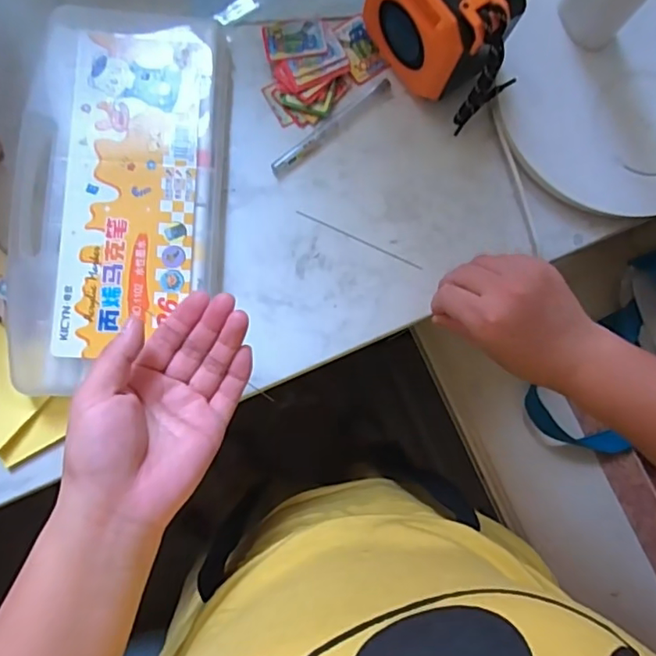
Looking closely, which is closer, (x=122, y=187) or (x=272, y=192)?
(x=122, y=187)

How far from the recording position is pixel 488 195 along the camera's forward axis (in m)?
0.439

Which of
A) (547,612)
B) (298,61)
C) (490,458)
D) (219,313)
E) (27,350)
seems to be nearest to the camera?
(547,612)

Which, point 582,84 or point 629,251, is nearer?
point 582,84

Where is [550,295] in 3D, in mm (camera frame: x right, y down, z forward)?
(145, -22, 351)

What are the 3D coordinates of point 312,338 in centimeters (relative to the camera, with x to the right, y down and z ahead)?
(-1.1, 0.7, 42.3)

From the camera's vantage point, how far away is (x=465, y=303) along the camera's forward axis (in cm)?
36.3

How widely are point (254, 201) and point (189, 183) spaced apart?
0.177 ft

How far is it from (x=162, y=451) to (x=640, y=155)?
0.428 metres

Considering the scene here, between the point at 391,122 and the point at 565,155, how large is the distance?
5.67 inches

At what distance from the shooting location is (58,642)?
0.272 metres

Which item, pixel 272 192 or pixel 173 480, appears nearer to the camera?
pixel 173 480

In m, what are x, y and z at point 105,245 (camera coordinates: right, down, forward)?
(-0.157, -0.059, 0.388)

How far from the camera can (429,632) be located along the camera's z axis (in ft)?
0.752

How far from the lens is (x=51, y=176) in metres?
0.391

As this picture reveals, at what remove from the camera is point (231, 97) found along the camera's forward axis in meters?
0.432

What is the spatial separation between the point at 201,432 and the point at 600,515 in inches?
18.43

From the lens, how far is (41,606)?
27.7 centimetres

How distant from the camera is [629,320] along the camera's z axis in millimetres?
565

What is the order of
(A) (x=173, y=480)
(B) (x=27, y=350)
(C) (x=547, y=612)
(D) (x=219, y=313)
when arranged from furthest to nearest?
(B) (x=27, y=350), (D) (x=219, y=313), (A) (x=173, y=480), (C) (x=547, y=612)

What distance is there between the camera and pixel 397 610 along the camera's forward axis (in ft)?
0.818

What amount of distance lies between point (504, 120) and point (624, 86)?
0.108 metres

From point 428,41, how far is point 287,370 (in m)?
0.257
